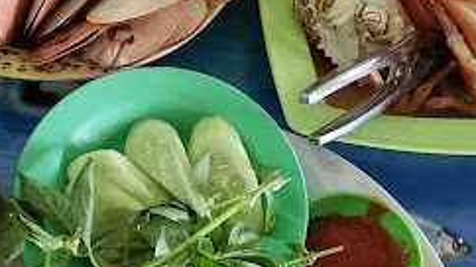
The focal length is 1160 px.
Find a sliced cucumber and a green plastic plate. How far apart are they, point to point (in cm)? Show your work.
Sliced cucumber: at (225, 167), depth ≈ 65.5 cm
Green plastic plate: at (113, 126), depth ≈ 69.1 cm
Gap in the image plane ≈ 6.7 cm
Depth gap = 69.1 − 65.5 = 3.6 cm
Distance = √(gap in the image plane² + depth gap²) = √(6.7² + 3.6²) = 7.6 cm
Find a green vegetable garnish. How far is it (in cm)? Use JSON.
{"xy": [148, 244], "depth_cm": 62.7}
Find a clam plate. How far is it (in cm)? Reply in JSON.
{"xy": [6, 57], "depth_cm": 70.9}
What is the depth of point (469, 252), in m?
0.68
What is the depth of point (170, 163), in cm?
66.0
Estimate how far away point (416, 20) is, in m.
0.75
